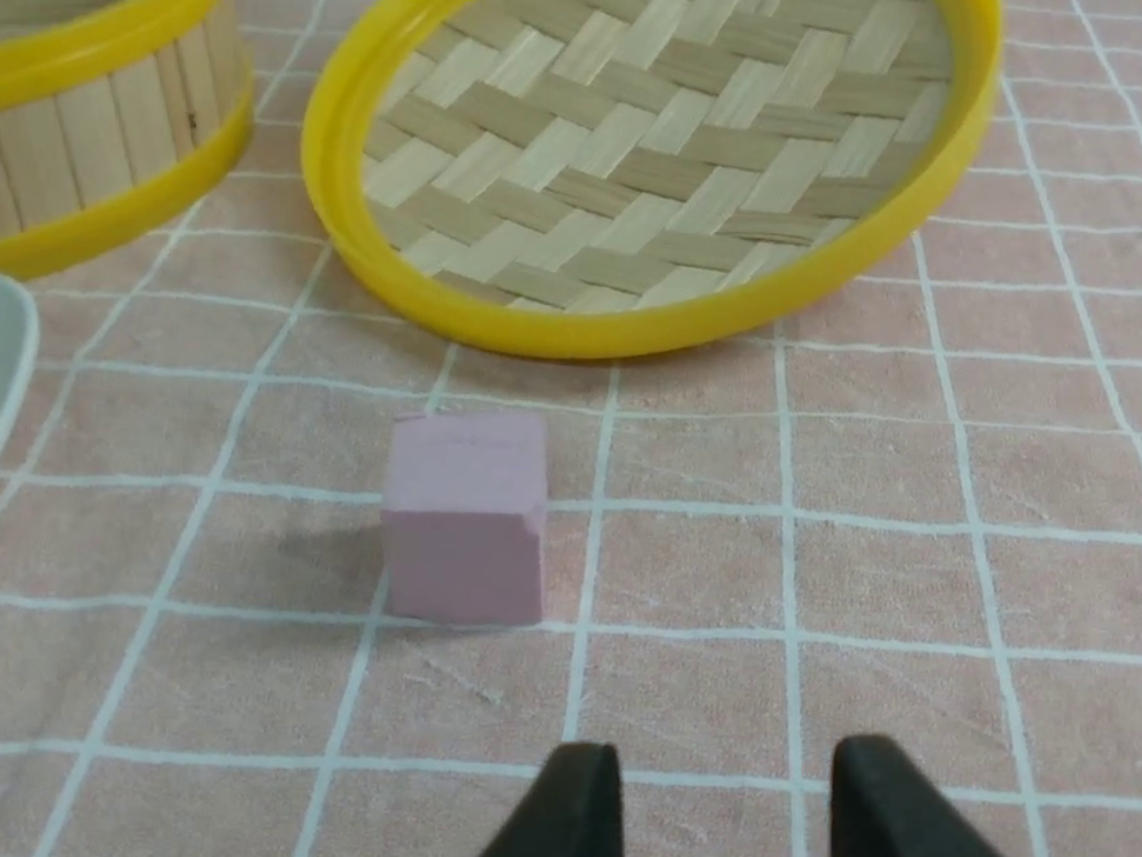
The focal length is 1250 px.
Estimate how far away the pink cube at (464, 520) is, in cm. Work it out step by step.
Physical span ≈ 4.8 cm
Edge pixels: (464, 414), (464, 624)
Span in the image = 624 - 414 = 210 px
Distance = focal length · physical span / span in the image = 1250 · 4.8 / 210 = 28.6 cm
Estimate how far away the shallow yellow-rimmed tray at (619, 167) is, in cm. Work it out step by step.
Physical span ≈ 20.8 cm
Edge pixels: (305, 174), (960, 174)
Span in the image = 960 - 305 = 655 px
Distance = focal length · physical span / span in the image = 1250 · 20.8 / 655 = 39.7 cm
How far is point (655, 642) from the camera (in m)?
0.286
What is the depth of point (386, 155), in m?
0.428
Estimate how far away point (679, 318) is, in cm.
34.8
